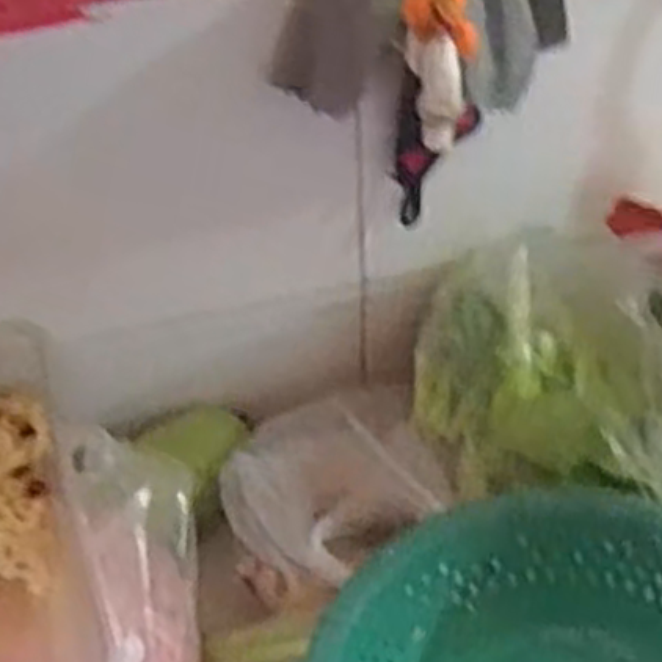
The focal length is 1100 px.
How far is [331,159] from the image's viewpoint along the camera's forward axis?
29.77 inches

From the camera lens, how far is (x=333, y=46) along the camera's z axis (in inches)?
24.91

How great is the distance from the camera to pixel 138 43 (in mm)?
665

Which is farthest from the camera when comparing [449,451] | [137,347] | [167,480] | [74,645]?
[137,347]

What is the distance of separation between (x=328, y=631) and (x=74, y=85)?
36.0 centimetres

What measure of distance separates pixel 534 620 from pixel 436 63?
12.75 inches

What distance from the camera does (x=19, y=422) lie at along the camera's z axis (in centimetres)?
72.7

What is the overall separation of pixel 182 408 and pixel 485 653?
0.325 metres

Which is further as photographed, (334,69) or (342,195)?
(342,195)

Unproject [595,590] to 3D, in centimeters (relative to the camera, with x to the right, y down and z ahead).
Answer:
(14.9, 14.6, 65.2)

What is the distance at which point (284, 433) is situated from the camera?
77.9 centimetres

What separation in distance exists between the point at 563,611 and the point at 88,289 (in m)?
0.389

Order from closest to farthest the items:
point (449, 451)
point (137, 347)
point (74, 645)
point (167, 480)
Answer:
point (74, 645)
point (167, 480)
point (449, 451)
point (137, 347)

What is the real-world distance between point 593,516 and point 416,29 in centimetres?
29.2

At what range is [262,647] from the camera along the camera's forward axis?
70.4cm

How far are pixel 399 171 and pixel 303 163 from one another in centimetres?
6.7

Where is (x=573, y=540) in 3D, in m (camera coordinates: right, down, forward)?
(0.138, 0.120, 0.659)

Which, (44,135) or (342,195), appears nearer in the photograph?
(44,135)

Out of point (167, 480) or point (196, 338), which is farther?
point (196, 338)

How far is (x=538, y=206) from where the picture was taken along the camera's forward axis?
0.829 metres

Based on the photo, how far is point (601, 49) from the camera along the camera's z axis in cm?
75.3

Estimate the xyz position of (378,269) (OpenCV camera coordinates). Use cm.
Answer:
(3.5, -4.7, 82.6)

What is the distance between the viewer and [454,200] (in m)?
0.816
